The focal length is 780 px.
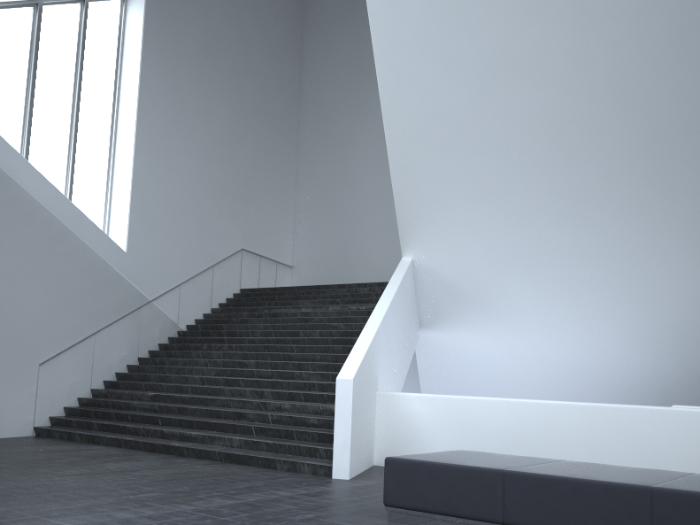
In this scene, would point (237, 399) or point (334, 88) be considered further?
point (334, 88)

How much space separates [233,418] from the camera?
41.1 ft

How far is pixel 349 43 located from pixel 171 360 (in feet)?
41.6

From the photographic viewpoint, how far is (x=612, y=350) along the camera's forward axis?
14242 millimetres

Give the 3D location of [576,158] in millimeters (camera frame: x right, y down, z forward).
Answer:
(3320, -1530, 11675)

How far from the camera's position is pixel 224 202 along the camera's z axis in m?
20.5

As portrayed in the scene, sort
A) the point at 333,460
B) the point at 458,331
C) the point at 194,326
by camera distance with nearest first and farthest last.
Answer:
the point at 333,460 < the point at 458,331 < the point at 194,326

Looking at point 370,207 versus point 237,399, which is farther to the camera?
point 370,207

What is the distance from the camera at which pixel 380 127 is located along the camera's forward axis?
23303 mm

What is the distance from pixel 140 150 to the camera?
55.8ft

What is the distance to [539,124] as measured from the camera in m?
11.6

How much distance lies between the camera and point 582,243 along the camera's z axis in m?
12.8

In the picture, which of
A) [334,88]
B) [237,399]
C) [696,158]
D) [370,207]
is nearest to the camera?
[696,158]

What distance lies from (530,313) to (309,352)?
13.9 feet

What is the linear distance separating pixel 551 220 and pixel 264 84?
40.7 feet

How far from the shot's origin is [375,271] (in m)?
22.7

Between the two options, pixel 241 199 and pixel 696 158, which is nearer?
pixel 696 158

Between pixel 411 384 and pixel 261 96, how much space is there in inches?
365

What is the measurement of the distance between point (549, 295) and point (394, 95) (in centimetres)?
456

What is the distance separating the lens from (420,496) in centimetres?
683

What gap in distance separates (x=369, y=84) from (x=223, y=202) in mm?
6360

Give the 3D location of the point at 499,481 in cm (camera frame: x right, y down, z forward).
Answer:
(122, 179, 643)

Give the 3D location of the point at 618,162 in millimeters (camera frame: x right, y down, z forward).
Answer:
(3799, -1416, 11303)
